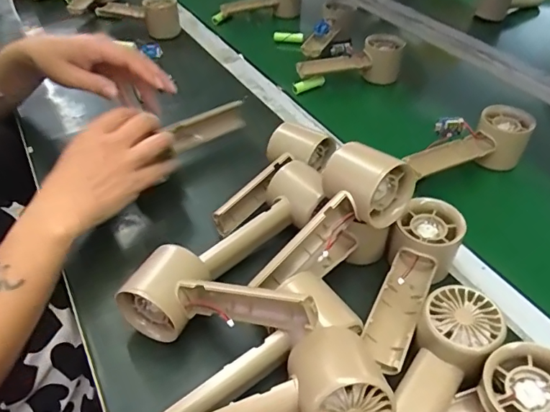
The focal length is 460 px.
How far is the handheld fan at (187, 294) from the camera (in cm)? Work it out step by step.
Edge pixels: (134, 273), (296, 340)
Real size ≈ 13.3 cm
Size in the image = √((296 − 134)² + (340 − 273)²) = 175 px
Depth = focal length × real size ÷ size in the image = 460 × 13.3 ÷ 175 = 35.0 cm
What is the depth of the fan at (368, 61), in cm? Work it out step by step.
Edge pixels: (296, 63), (399, 71)
Real size ≈ 15.1 cm
Size in the image = √((399 − 296)² + (71 − 63)²) = 103 px
Depth = focal length × real size ÷ size in the image = 460 × 15.1 ÷ 103 = 67.4 cm
